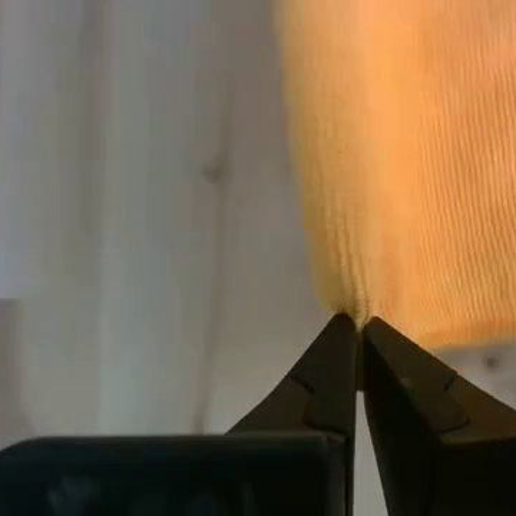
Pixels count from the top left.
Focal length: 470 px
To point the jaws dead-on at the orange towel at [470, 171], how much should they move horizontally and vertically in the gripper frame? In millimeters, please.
39 to the right and 27 up
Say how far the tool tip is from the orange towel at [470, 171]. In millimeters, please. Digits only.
80
